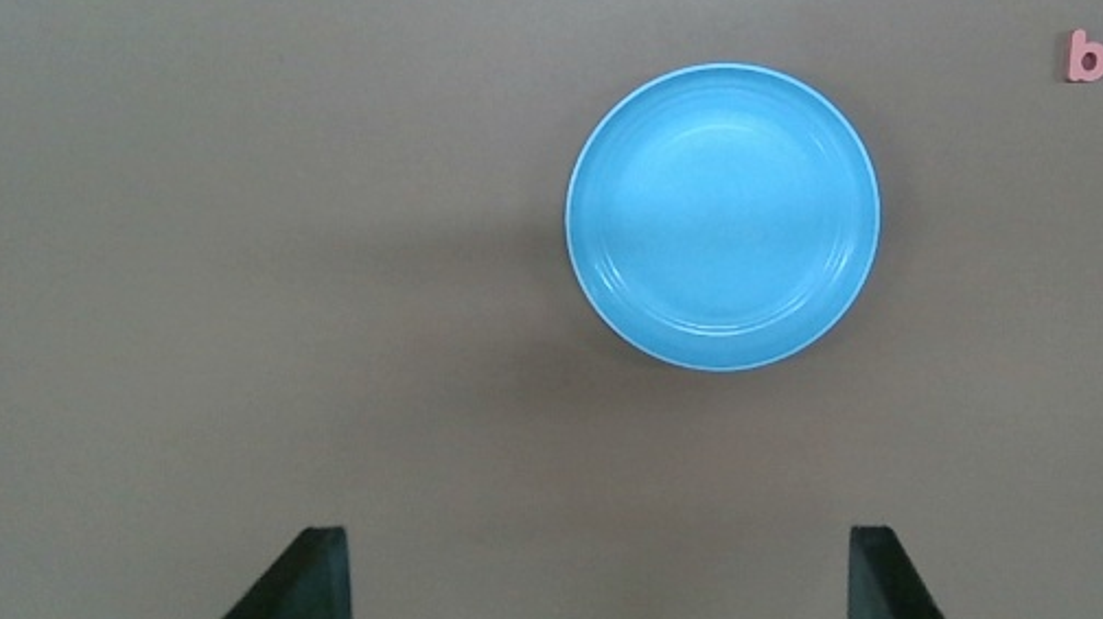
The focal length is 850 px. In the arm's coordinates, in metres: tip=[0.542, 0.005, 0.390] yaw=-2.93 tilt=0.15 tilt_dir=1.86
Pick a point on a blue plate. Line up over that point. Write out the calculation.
Blue plate: at (725, 217)
Spot straight below the gripper: (630, 181)
Gap right in the image ~ 0.060 m
Gap up in the image ~ -0.025 m
Image right, in the arm's axes = (cos(yaw), sin(yaw)) = (cos(-2.93), sin(-2.93)) = (-0.978, -0.210)
Image up, in the arm's axes = (-sin(yaw), cos(yaw)) = (0.210, -0.978)
Move = gap right * image right + gap up * image up = 0.060 * (-0.978, -0.210) + (-0.025) * (0.210, -0.978) = (-0.064, 0.012) m
Target = tip + move = (0.542, 0.005) + (-0.064, 0.012) = (0.478, 0.017) m
Length of the move = sqrt((-0.064)**2 + 0.012**2) = 0.065 m
Lined up before moving (within 0.02 m)? 0.065 >= 0.02, so no
